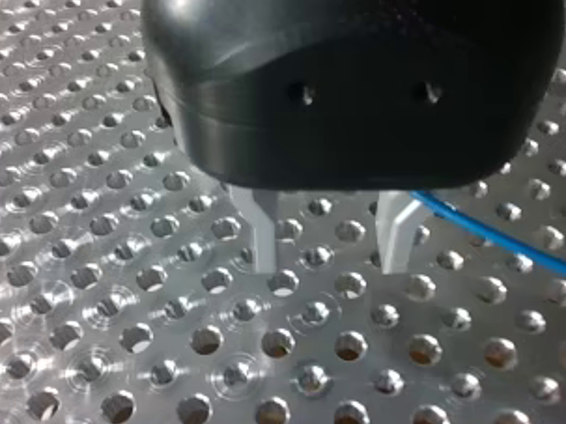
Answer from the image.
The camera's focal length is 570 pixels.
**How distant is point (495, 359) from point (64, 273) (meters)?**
~0.130 m

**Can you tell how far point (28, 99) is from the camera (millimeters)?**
~229 mm

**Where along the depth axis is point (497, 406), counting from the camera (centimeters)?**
~14.5 cm

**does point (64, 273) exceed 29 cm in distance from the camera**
no

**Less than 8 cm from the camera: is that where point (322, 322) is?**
no

